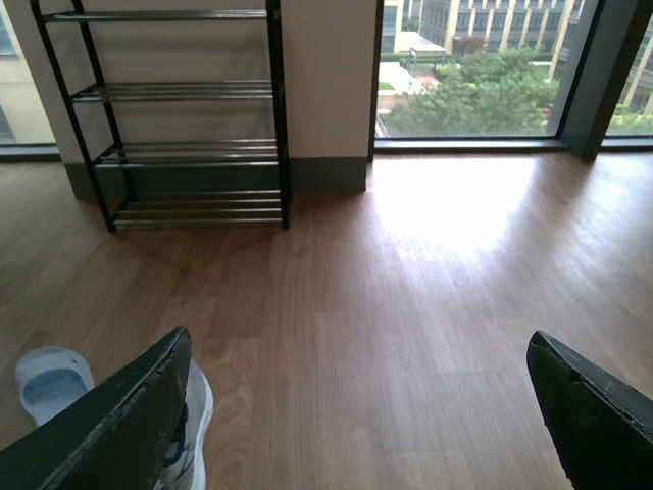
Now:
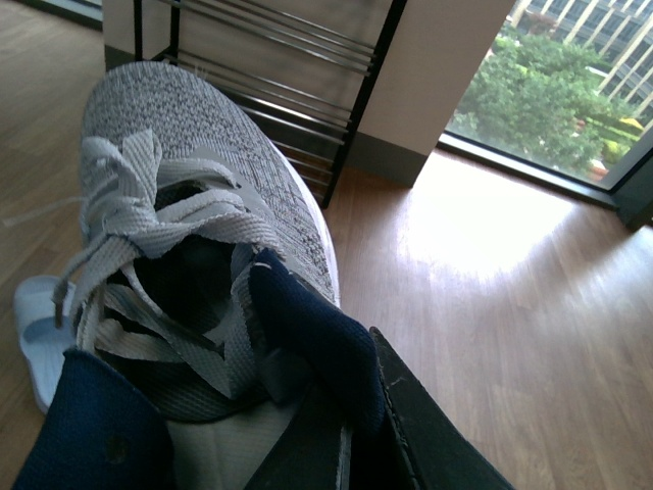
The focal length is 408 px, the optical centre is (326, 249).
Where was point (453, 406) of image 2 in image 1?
hidden
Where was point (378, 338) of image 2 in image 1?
on the gripper
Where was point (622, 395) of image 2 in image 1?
out of view
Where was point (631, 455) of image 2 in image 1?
out of view
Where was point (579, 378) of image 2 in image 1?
out of view
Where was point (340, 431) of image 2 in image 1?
on the gripper
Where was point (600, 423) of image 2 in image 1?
out of view
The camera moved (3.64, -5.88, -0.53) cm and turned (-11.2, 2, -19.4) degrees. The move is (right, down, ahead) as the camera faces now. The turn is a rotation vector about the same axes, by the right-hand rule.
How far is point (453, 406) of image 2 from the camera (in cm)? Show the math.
Match in image 1: hidden, so can't triangulate
Depth ≈ 75.9 cm
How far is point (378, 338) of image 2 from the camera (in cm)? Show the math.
Match in image 1: it moves with the camera, so can't triangulate
Depth ≈ 8.4 cm
